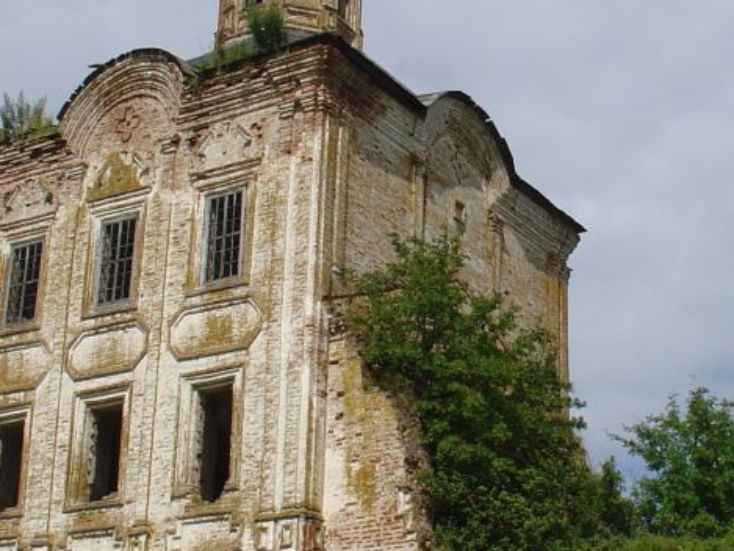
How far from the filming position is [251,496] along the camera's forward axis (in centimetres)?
1833

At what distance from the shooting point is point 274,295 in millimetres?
19222

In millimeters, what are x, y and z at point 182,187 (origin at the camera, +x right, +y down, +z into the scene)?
(-2642, -1266, 20997)

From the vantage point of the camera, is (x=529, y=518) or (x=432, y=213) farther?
(x=432, y=213)

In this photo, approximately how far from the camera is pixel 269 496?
1814 centimetres

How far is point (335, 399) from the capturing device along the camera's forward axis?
730 inches

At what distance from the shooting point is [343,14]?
953 inches

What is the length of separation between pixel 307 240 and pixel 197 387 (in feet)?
8.21

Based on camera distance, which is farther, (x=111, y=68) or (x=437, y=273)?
(x=111, y=68)

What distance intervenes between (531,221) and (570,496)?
21.3 ft

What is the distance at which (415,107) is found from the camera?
21.3 m

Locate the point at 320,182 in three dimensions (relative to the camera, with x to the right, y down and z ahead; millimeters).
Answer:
(-622, -1243, 19444)

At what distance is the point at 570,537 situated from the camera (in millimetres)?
18062

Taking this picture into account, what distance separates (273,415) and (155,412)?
2114 millimetres

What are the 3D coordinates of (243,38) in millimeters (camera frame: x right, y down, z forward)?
(-1956, -3767, 23257)

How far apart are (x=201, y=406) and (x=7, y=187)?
5.84 m

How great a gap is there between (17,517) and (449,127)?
27.9 ft

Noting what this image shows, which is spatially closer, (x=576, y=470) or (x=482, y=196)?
(x=576, y=470)

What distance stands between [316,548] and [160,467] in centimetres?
277

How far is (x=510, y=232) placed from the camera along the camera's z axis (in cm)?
2352

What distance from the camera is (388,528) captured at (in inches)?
690
